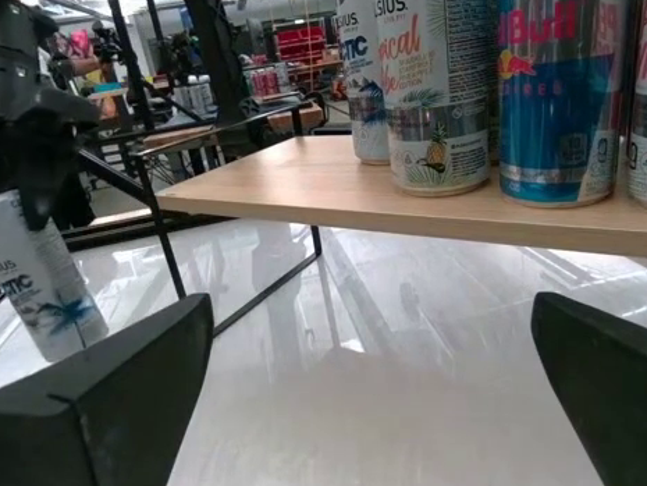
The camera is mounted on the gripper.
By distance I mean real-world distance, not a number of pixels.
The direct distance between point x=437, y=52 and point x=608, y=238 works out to 11.6 centimetres.
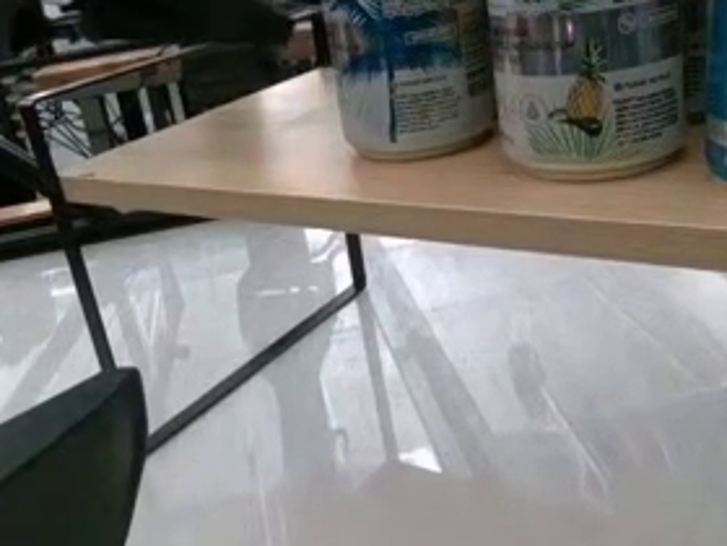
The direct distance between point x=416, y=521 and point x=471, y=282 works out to 22.4 centimetres.
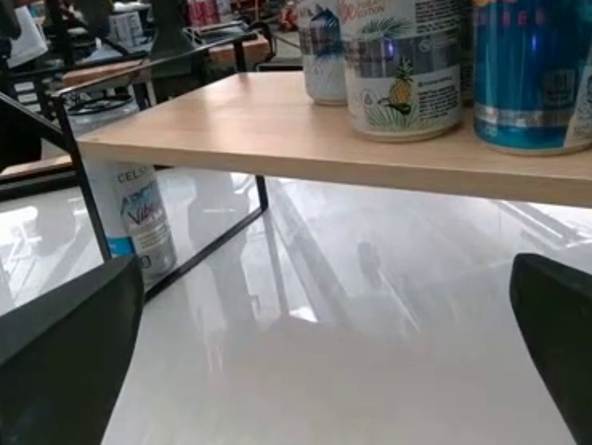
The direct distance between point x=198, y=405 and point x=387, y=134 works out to 20.4 centimetres.
